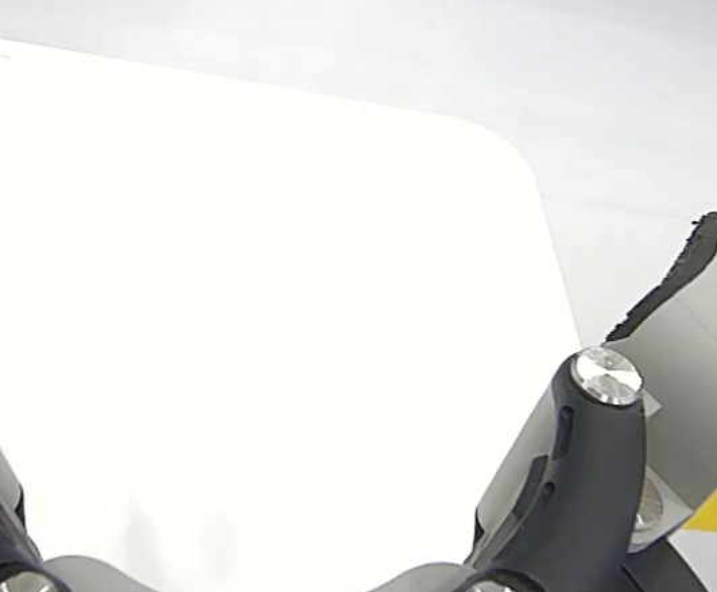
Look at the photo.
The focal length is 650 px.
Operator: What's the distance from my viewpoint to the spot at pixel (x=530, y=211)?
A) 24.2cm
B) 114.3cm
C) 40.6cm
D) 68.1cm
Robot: C
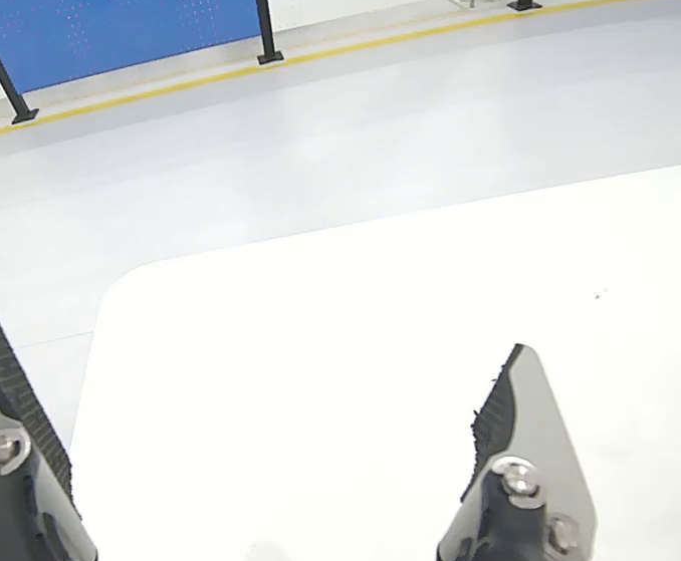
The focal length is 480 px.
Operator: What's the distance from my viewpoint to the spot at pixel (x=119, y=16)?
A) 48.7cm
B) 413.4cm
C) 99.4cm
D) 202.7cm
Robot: D
